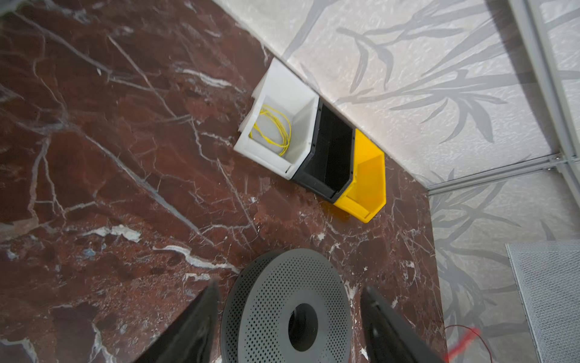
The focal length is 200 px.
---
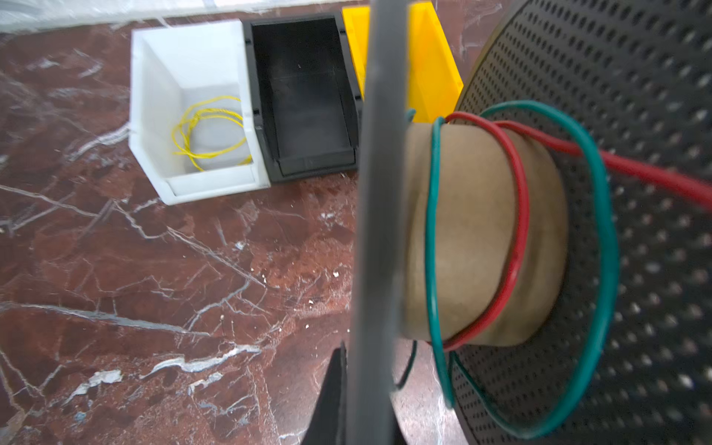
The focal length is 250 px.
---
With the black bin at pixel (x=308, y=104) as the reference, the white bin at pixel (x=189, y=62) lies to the left in the picture.
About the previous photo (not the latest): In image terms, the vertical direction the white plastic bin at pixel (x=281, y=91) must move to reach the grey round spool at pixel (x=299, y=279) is down.
